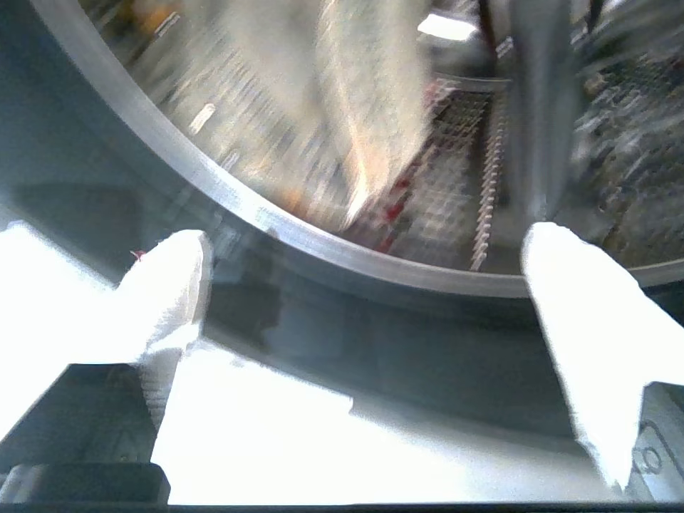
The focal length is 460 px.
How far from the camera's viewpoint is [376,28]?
0.25 metres

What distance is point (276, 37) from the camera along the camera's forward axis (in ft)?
0.96

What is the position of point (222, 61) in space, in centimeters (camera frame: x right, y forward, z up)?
(-8.2, 31.1, 13.3)

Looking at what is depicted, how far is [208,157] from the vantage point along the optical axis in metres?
0.32

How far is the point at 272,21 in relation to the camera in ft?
0.95

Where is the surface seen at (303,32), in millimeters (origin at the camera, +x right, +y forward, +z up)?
(-25, 286, 139)

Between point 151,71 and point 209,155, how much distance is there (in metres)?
0.07

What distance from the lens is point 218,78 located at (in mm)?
316

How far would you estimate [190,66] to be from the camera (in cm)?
31.9

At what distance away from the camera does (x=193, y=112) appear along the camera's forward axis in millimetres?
325

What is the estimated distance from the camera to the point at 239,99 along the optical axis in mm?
315

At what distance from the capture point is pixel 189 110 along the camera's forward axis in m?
0.33

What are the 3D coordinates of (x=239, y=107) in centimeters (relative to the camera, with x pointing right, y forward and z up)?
(-7.2, 31.7, 10.3)
